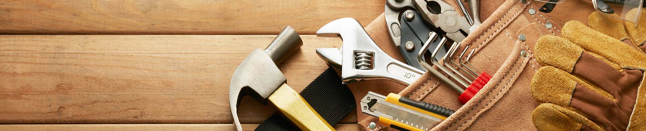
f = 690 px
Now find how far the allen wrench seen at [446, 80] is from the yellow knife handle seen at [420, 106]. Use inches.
around 2.1 inches
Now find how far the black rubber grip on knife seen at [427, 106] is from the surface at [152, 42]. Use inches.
around 15.3 inches
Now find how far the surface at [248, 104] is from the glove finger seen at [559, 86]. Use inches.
around 15.3 inches
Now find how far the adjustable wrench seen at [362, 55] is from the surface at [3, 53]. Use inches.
around 19.4 inches
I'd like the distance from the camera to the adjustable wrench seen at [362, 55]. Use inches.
around 34.1 inches
